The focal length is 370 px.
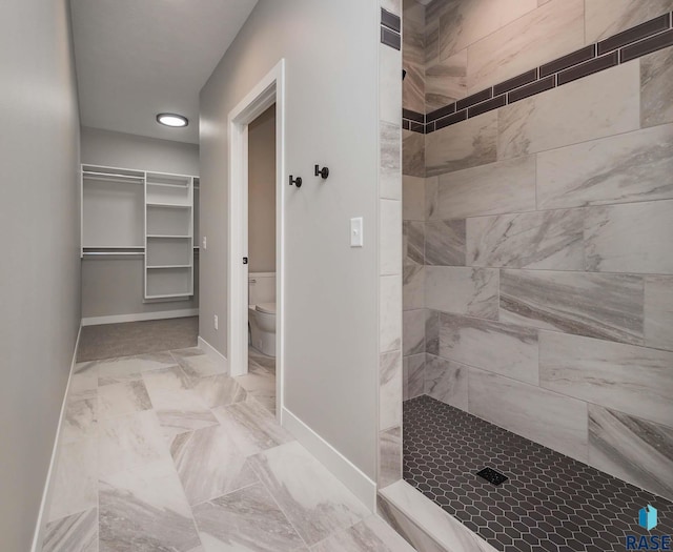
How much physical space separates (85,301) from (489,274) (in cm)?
507

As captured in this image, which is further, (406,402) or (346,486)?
(406,402)

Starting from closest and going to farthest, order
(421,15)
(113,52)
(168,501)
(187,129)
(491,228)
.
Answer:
(168,501), (491,228), (421,15), (113,52), (187,129)

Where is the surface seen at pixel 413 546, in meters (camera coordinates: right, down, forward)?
(0.26, 0.91, 1.24)

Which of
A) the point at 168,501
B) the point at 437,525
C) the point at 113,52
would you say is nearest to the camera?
the point at 437,525

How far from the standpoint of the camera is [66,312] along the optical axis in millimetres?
2455

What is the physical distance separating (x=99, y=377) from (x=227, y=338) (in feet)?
3.30

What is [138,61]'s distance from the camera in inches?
123

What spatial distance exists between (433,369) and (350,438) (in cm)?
102

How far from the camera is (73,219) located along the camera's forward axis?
9.90 feet

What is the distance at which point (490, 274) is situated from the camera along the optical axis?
6.82 ft

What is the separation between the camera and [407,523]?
126cm

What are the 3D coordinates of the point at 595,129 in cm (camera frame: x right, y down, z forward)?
(115, -65, 162)

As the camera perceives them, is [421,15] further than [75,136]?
No

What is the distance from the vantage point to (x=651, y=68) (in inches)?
57.4

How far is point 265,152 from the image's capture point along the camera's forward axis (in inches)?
159

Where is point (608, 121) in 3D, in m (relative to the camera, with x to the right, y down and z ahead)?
(1.17, -0.67, 1.58)

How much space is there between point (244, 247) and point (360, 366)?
5.61 feet

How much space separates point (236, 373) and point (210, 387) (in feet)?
0.86

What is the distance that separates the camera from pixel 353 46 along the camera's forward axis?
151 cm

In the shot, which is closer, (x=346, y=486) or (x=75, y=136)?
(x=346, y=486)

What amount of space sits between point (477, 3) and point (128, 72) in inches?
116

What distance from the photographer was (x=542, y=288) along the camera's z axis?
1.83 m
